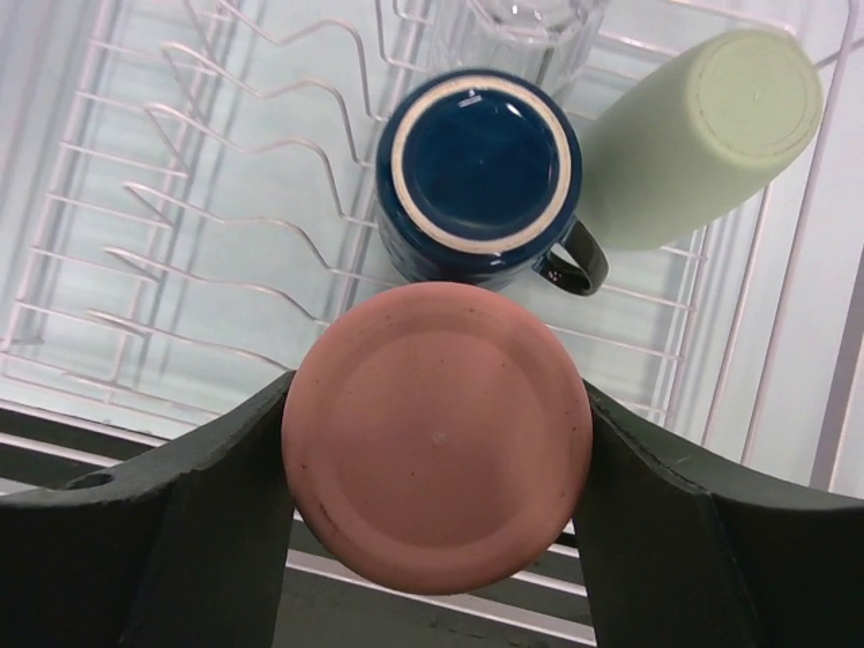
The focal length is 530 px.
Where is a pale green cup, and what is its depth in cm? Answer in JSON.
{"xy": [709, 127], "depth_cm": 18.7}
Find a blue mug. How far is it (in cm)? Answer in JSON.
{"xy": [478, 161], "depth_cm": 20.6}
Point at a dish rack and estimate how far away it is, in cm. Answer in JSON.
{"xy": [196, 235], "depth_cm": 30.9}
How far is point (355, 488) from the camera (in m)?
0.101
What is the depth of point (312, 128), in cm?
31.1
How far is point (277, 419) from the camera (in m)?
0.118
